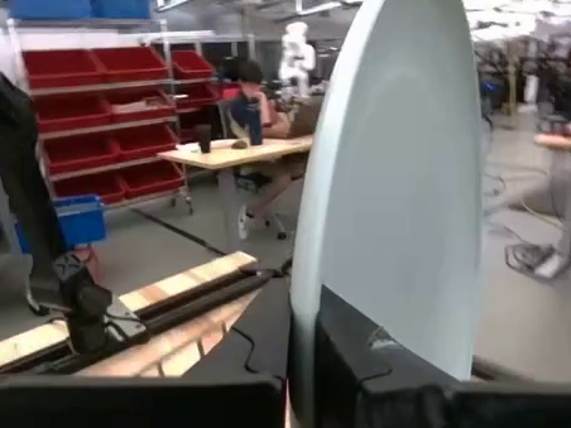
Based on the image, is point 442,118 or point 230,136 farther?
point 230,136

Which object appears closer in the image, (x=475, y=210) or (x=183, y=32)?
(x=475, y=210)

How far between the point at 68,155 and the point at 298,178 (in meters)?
1.872

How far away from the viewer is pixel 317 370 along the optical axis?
0.259 ft

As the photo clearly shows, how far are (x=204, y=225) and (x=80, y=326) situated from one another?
9.335ft

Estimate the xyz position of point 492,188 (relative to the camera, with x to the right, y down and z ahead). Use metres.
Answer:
(1.844, -0.226, 3.805)

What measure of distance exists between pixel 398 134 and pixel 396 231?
0.117 ft

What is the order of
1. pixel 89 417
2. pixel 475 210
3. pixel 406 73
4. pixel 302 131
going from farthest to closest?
pixel 302 131 > pixel 475 210 > pixel 406 73 > pixel 89 417

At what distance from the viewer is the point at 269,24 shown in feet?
16.701

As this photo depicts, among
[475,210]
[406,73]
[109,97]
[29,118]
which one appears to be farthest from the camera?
[109,97]

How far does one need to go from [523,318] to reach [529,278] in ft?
1.465

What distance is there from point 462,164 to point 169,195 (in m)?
3.812

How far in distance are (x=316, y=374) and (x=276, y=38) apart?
555.7 cm

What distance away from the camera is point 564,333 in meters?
1.882

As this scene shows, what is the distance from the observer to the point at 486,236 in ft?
9.505

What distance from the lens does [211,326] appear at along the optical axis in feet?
2.253

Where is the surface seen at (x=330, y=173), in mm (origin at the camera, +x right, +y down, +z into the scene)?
(9, -8, 86)

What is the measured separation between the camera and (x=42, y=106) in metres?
3.010

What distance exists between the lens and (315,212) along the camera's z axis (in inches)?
3.37

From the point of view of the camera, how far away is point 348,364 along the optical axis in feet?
0.208

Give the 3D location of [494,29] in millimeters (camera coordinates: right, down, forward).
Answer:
(2311, -2051, 4721)

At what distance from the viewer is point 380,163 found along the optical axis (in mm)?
144

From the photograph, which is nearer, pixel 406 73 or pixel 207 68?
pixel 406 73
